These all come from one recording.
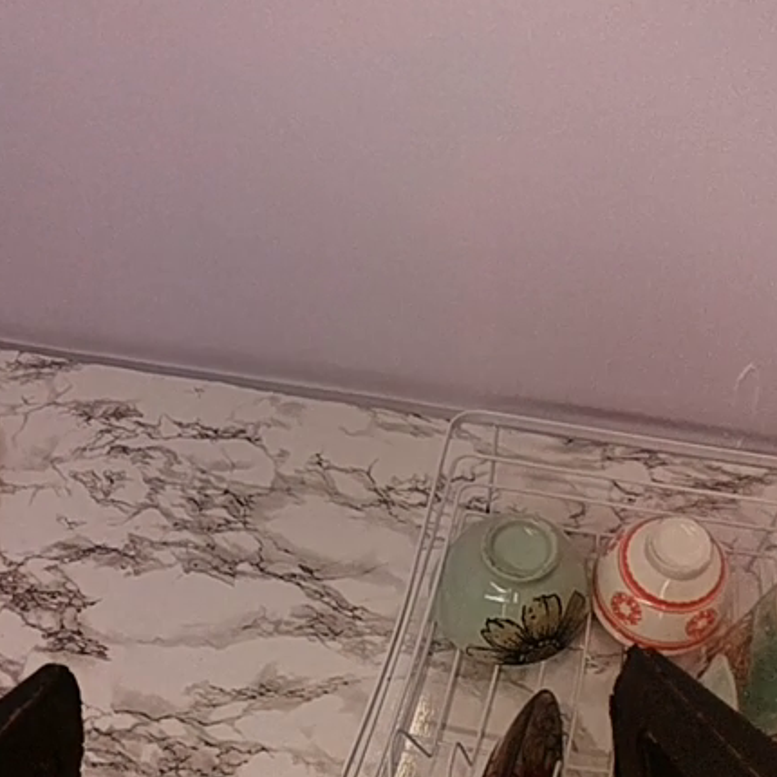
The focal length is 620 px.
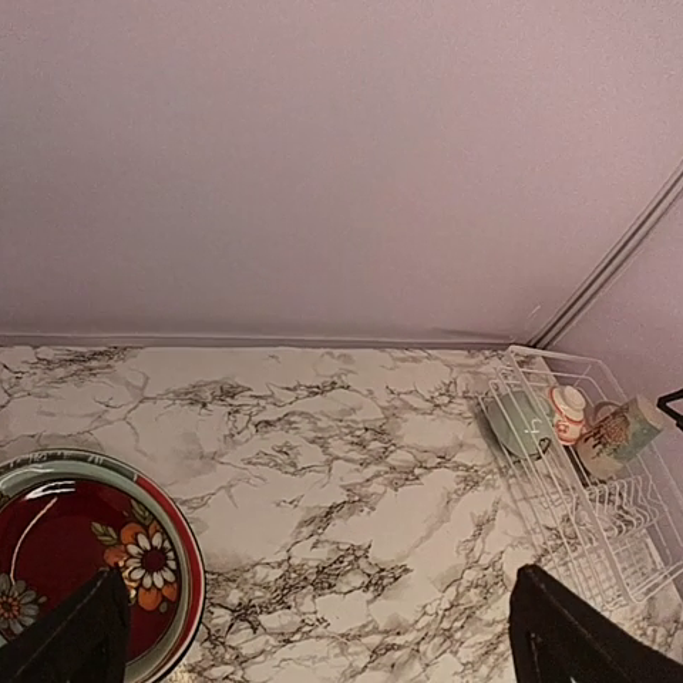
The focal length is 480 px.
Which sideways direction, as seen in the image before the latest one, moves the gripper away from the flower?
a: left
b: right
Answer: a
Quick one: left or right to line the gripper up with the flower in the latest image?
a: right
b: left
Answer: b
